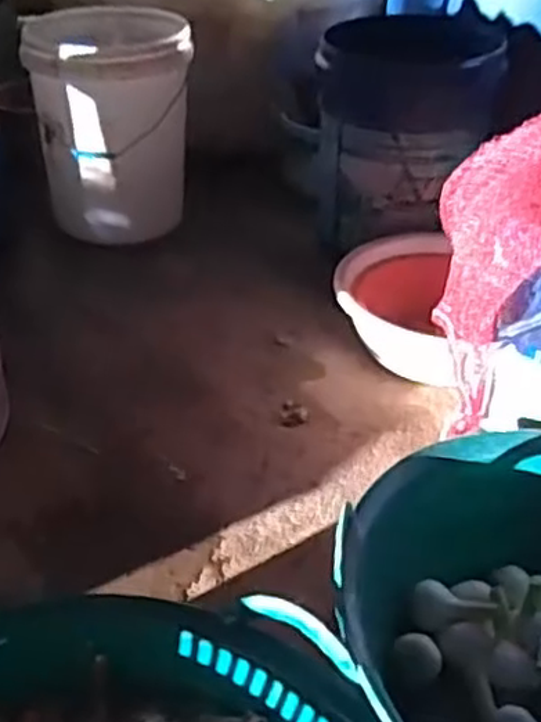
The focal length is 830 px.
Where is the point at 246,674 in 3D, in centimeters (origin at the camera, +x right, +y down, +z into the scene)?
(-2.1, 27.2, 69.7)

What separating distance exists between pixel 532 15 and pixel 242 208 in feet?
2.007

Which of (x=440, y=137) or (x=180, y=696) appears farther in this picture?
(x=440, y=137)

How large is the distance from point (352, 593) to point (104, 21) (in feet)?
4.365

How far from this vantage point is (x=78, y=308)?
154.5 centimetres

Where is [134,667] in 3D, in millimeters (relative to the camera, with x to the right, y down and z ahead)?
(-122, 275, 714)

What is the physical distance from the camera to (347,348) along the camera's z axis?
4.377 feet

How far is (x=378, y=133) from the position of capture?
56.70 inches

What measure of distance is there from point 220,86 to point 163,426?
918mm

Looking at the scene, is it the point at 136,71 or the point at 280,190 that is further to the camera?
the point at 280,190

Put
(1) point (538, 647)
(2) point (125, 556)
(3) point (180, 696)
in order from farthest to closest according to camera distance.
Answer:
1. (2) point (125, 556)
2. (1) point (538, 647)
3. (3) point (180, 696)

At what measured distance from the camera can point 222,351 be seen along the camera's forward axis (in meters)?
1.367

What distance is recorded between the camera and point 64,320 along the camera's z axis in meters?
1.493

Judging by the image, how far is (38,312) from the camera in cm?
151.7

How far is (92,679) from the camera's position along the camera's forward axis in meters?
0.702

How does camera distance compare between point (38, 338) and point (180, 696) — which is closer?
point (180, 696)

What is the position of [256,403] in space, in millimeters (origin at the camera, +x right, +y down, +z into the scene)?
(-23, 68, 1242)

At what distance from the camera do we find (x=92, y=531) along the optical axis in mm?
1016

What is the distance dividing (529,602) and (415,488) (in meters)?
0.162

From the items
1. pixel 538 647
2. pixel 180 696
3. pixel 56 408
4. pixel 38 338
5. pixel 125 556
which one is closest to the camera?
pixel 180 696

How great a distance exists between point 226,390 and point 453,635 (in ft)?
1.794

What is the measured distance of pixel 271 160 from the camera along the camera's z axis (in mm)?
1867

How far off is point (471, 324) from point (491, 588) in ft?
0.950
